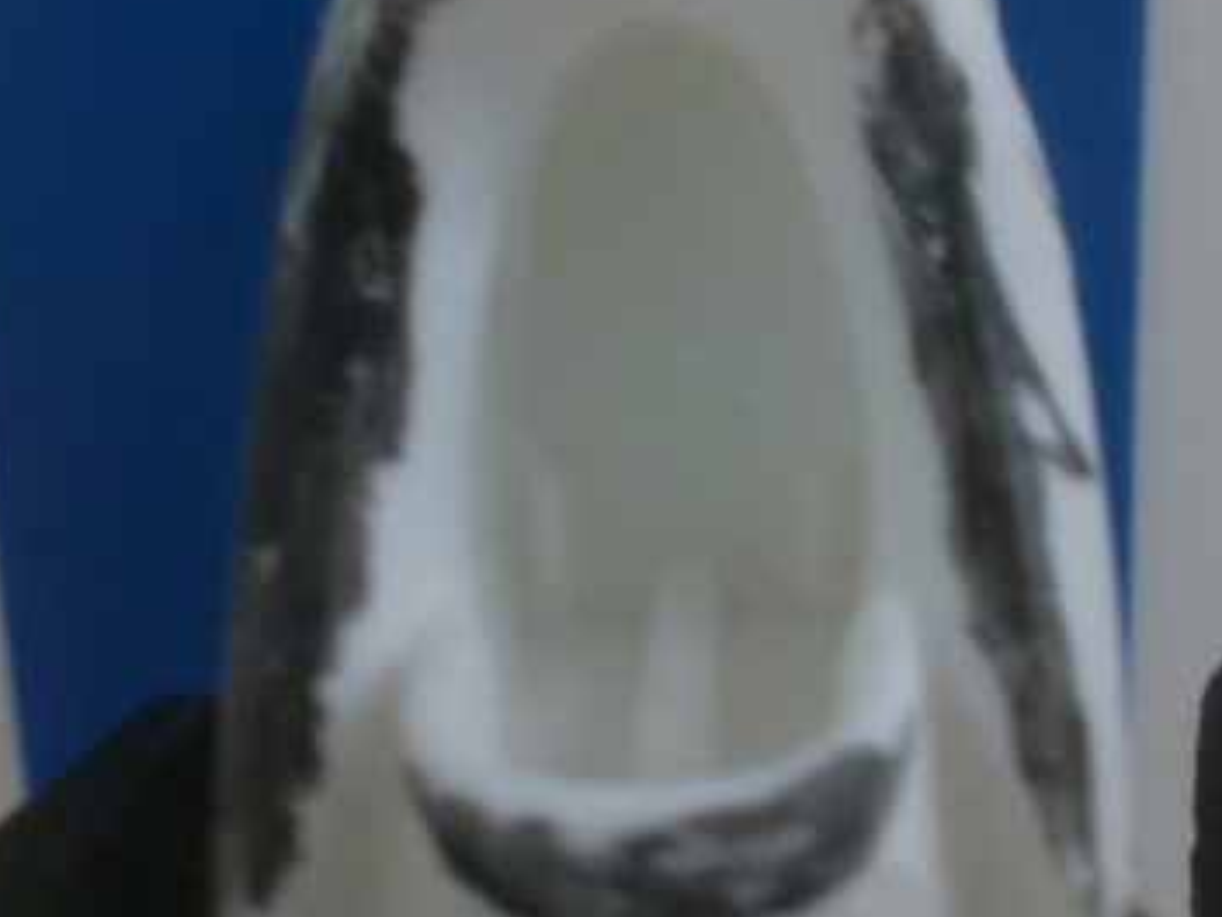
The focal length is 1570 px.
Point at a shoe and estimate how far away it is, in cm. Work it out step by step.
Pixel: (682, 300)
Opposite edges: (262, 402), (1091, 402)
Span in the image = 1091 − 262 = 829 px
Physical span ≈ 7.1 cm
Distance = focal length × physical span / span in the image = 1570 × 7.1 / 829 = 13.4 cm
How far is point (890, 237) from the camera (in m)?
0.132
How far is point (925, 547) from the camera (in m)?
0.134
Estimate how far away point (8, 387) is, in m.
0.156
